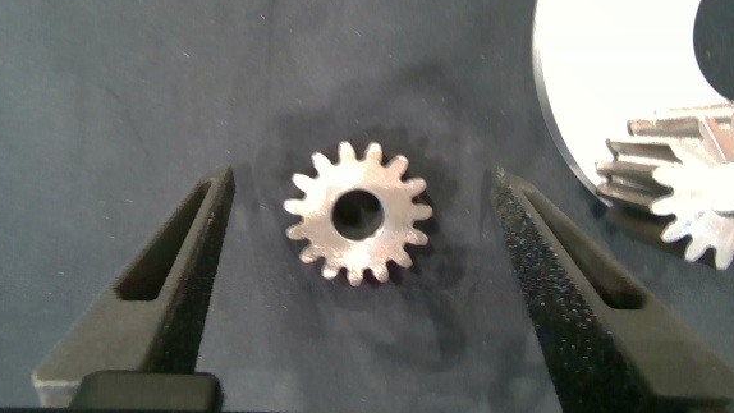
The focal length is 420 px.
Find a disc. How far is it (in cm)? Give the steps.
Pixel: (616, 68)
Opposite edges: (535, 76), (702, 76)
Apparent span = 702 - 535 = 167 px
True span ≈ 4.8 cm
Depth = focal length · true span / apparent span = 420 · 4.8 / 167 = 12.1 cm
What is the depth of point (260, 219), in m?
0.146
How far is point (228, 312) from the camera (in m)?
0.153
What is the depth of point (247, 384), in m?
0.158
